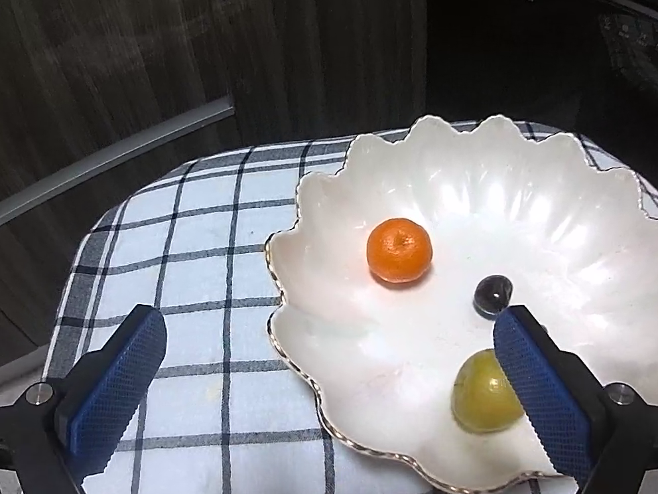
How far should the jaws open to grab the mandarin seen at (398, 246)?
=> ~4.6 cm
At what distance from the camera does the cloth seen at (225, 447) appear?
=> ~21.2 cm
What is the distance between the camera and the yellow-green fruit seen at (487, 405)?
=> ~18.0 cm
